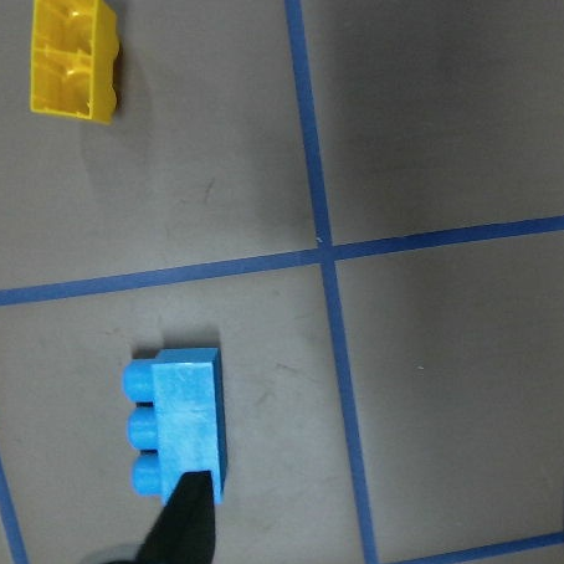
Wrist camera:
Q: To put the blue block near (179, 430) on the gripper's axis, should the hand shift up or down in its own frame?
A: Move the gripper down.
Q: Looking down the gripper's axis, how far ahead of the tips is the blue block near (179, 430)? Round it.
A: Roughly 0.20 metres ahead of the tips.
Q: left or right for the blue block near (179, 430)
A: Left, no doubt.
